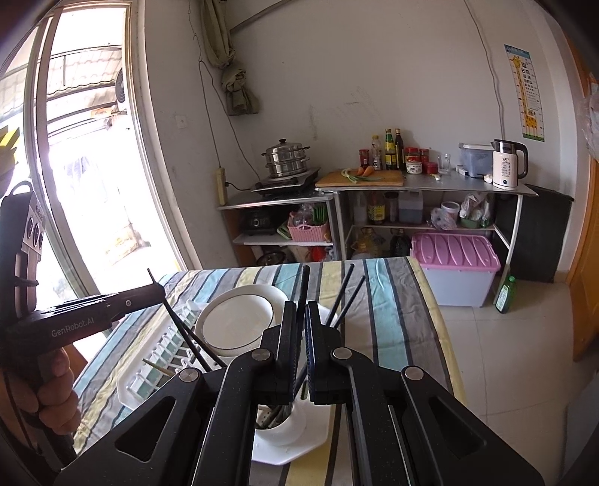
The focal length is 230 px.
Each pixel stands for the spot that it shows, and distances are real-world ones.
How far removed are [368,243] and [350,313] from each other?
1.113 meters

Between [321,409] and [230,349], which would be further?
[230,349]

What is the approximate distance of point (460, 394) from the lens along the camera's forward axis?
0.202 m

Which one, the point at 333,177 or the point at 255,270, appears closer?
the point at 255,270

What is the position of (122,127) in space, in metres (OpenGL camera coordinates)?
(-2.193, 1.546, -1.939)

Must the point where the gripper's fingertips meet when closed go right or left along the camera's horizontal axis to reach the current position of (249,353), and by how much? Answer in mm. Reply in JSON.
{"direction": "left", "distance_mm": 19}

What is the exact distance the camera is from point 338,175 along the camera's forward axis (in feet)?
4.041

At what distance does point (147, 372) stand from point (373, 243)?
1.404 m

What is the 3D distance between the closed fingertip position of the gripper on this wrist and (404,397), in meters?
0.079

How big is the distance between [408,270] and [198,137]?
1.310 m

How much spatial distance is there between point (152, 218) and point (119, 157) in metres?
1.914

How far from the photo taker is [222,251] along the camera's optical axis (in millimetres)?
1457

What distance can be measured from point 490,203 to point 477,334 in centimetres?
78.9

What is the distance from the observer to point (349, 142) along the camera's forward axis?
1355mm

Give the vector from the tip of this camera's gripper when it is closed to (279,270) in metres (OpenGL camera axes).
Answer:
(-0.046, -0.011, -0.429)

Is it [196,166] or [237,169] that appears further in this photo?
[237,169]

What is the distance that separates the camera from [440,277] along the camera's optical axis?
1.046m

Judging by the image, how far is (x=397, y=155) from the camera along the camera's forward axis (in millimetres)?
1225

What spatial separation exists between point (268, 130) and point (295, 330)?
5.500ft

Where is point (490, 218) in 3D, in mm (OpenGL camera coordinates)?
(1217, 206, -1067)

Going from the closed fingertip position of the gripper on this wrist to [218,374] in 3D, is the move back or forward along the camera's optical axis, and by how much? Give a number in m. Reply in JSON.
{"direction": "back", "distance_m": 0.057}

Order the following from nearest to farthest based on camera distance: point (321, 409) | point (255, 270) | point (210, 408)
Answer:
point (210, 408) < point (321, 409) < point (255, 270)

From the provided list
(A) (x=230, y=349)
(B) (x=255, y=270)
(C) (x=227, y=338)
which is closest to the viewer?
(A) (x=230, y=349)

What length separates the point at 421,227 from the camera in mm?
1258

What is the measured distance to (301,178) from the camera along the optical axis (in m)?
1.204

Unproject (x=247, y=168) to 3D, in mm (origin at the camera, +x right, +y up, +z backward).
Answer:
(-371, 608, -1601)

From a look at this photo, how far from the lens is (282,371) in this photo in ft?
0.242
